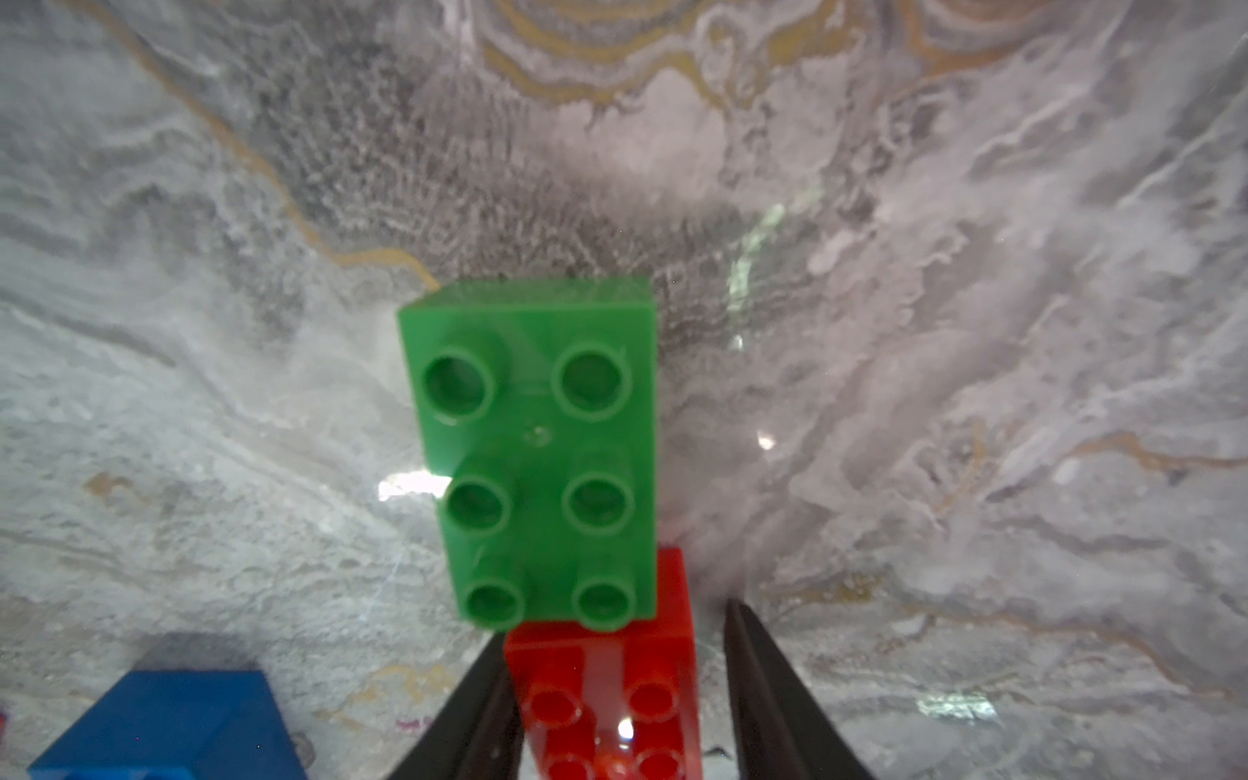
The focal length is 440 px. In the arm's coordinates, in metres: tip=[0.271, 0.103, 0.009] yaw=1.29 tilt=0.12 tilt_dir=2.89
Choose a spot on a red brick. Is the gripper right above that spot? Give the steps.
Red brick: at (608, 701)
Spot straight below the gripper: (627, 631)
Error right in the picture ≈ -0.003 m
Error up in the picture ≈ 0.005 m (measured in the arm's xy plane; from this camera angle, the point appears below the landing spot)
Picture right, in the arm's axes = (cos(yaw), sin(yaw)) = (cos(1.29), sin(1.29)) = (0.277, 0.961)
Picture up, in the arm's axes = (-sin(yaw), cos(yaw)) = (-0.961, 0.277)
Move = error right × picture right + error up × picture up = -0.003 × (0.277, 0.961) + 0.005 × (-0.961, 0.277) = (-0.006, -0.001) m
New position = tip + move = (0.271, 0.103) + (-0.006, -0.001) = (0.265, 0.102) m
Distance to move = √((-0.006)² + (-0.001)²) = 0.006 m
Lined up (within 0.02 m)? 0.006 < 0.02, so yes
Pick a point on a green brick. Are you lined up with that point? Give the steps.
Green brick: at (533, 439)
Spot straight below the gripper: (627, 631)
Error right in the picture ≈ -0.011 m
Error up in the picture ≈ 0.054 m
Picture right, in the arm's axes = (cos(yaw), sin(yaw)) = (cos(1.29), sin(1.29)) = (0.277, 0.961)
Picture up, in the arm's axes = (-sin(yaw), cos(yaw)) = (-0.961, 0.277)
Move = error right × picture right + error up × picture up = -0.011 × (0.277, 0.961) + 0.054 × (-0.961, 0.277) = (-0.055, 0.004) m
New position = tip + move = (0.271, 0.103) + (-0.055, 0.004) = (0.216, 0.107) m
Distance to move = √((-0.055)² + 0.004²) = 0.055 m
Lined up (within 0.02 m)? 0.055 ≥ 0.02, so no
